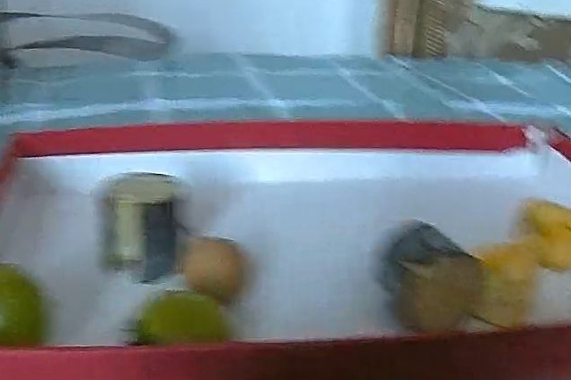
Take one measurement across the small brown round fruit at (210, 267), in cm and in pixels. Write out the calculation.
Physical size ≈ 2.5 cm
Edge pixels: (181, 260), (246, 277)
Size in pixels = √((246 - 181)² + (277 - 260)²) = 67 px
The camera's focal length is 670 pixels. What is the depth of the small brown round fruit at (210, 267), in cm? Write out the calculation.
Depth = focal length × physical size / size in pixels = 670 × 2.5 / 67 = 25.0 cm
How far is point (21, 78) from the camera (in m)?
0.556
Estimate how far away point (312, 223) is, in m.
0.328
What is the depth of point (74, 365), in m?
0.191
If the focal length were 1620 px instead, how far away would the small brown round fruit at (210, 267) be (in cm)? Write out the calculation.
Depth = focal length × physical size / size in pixels = 1620 × 2.5 / 67 = 60.4 cm
